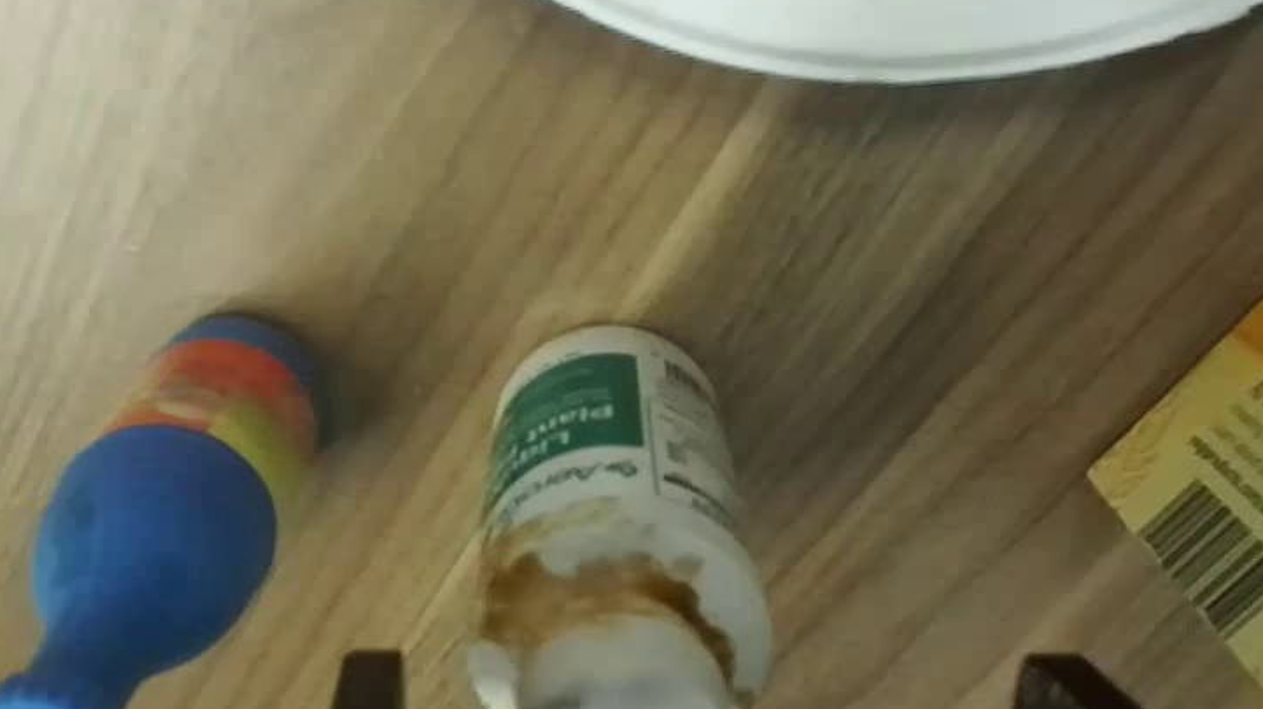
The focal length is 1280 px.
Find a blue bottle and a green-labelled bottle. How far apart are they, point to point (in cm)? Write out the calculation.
Blue bottle: pixel (155, 552), depth ≈ 17.0 cm
Green-labelled bottle: pixel (622, 568), depth ≈ 16.6 cm
Offset in the image plane ≈ 6.1 cm
Depth offset = 17.0 - 16.6 = 0.4 cm
Straight-line distance = √(offset in the image plane² + depth offset²) = √(6.1² + 0.4²) = 6.1 cm
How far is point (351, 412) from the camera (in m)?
0.243
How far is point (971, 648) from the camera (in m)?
0.259
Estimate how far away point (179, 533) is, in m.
0.173
